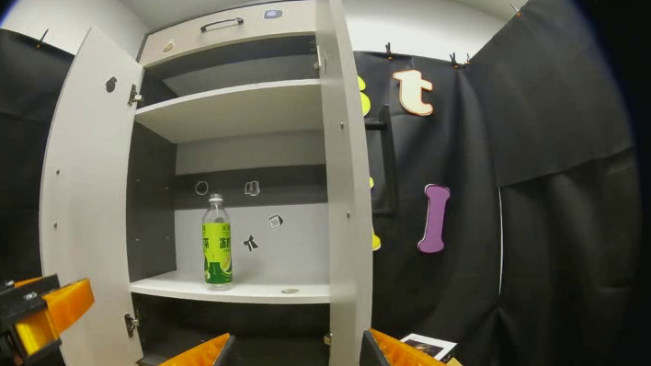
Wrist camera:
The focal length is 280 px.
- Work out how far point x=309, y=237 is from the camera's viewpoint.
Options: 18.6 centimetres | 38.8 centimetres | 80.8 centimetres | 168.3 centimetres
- 80.8 centimetres
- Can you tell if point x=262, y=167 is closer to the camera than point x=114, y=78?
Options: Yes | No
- No
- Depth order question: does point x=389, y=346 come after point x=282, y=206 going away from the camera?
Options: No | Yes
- No
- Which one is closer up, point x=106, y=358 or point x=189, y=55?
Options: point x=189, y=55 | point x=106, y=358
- point x=106, y=358
